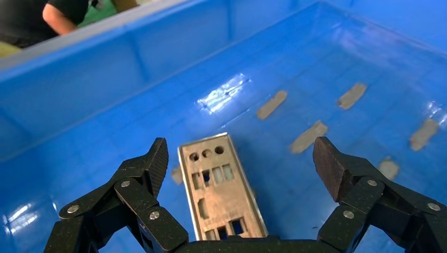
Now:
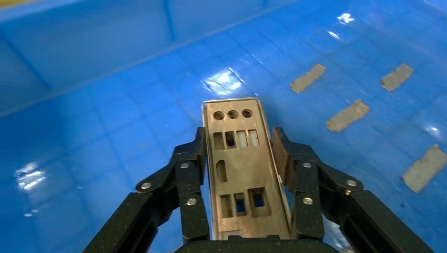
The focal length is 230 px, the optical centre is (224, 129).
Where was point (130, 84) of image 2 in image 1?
[109, 125]
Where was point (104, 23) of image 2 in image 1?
[79, 76]
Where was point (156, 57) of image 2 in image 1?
[132, 97]
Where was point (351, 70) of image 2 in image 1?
[311, 93]
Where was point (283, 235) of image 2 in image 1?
out of view
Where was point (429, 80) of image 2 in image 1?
[381, 96]
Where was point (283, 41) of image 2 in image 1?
[248, 71]
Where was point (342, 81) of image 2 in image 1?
[303, 104]
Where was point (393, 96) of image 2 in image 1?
[349, 114]
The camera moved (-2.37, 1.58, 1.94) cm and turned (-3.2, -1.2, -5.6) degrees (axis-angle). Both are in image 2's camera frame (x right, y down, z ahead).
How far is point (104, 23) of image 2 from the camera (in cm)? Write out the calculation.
Same point in image 1: (79, 76)
Lens distortion: small
Without the rotation = (79, 76) rotated by (3.2, 1.2, 5.6) degrees = (90, 49)
Parallax in y = 49 − 23 = 26 px
Pixels from centre = 49 − 129 = -80 px
Depth = (focal length × move down − pixels from centre × move ahead) ÷ parallax = (230 × 1.58 − (-80) × 1.94) ÷ 26 = (363.4 − (-155.2)) ÷ 26 = 518.6 ÷ 26 = 19.9 cm
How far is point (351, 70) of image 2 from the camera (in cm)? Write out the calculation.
Same point in image 1: (311, 93)
Lens distortion: small
Without the rotation = (311, 93) rotated by (3.2, 1.2, 5.6) degrees = (321, 88)
Parallax in x = 321 − 351 = -30 px
Pixels from centre = 321 − 224 = 97 px
Depth = (focal length × move right − pixels from centre × move ahead) ÷ parallax = (230 × (-2.37) − 97 × 1.94) ÷ (-30) = (-545.1 − 188.18) ÷ (-30) = -733.28 ÷ (-30) = 24.4 cm
